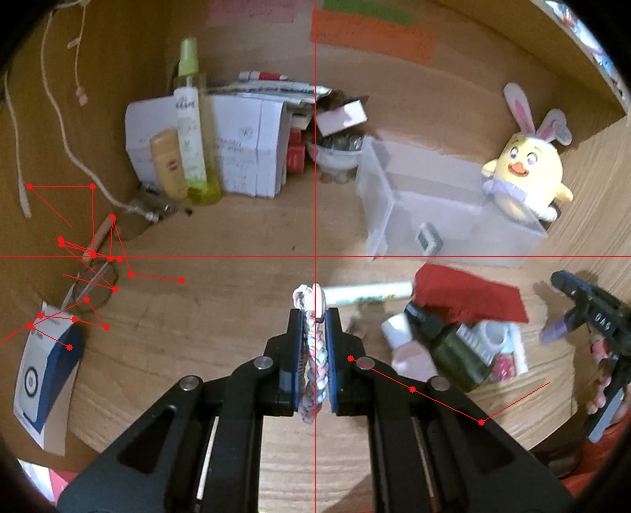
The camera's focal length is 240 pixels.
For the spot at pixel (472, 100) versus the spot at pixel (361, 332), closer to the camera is the spot at pixel (361, 332).
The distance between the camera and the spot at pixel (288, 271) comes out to 23.8 centimeters.
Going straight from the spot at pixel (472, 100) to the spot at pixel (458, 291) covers 38.7 centimeters.
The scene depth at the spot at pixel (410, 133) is 39.0 centimeters.
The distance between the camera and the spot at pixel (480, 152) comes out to 39.6 centimeters.
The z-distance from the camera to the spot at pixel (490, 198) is 35.0 centimeters.
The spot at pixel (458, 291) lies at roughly 20.0 centimeters from the camera.
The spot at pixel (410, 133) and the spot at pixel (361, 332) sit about 37.9 centimeters from each other.
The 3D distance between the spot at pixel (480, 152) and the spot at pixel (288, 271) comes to 47.7 centimeters.
